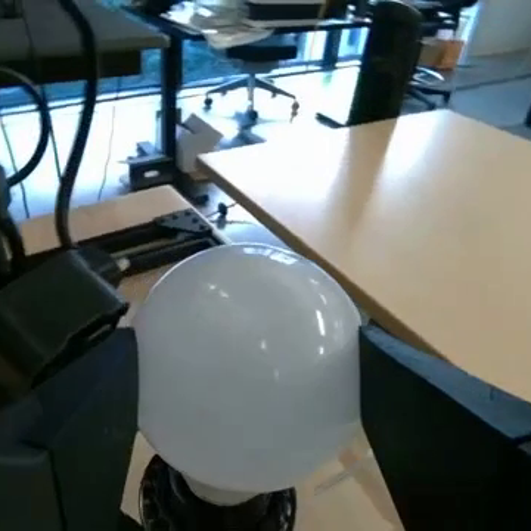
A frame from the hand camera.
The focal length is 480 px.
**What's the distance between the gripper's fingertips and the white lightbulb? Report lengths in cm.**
1.4 centimeters

